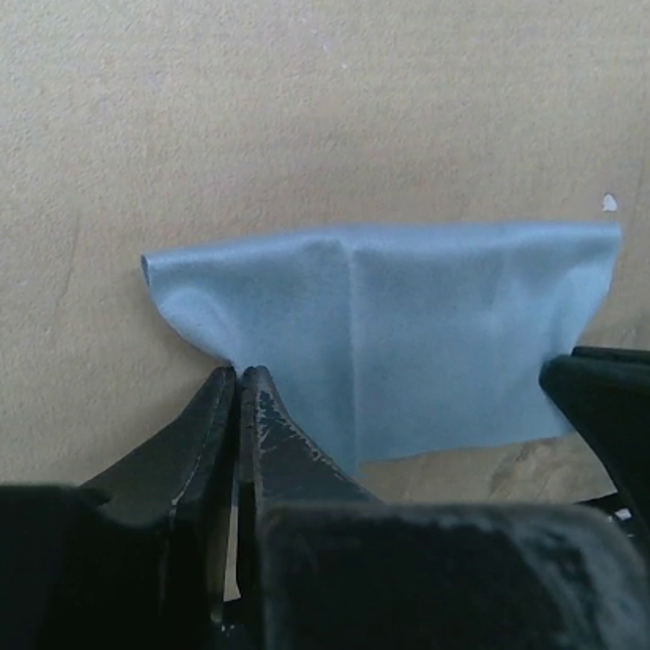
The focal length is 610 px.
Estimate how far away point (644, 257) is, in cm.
19.4
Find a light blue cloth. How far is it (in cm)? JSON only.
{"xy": [403, 339], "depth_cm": 16.9}
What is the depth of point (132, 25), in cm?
14.0
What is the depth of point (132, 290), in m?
0.148
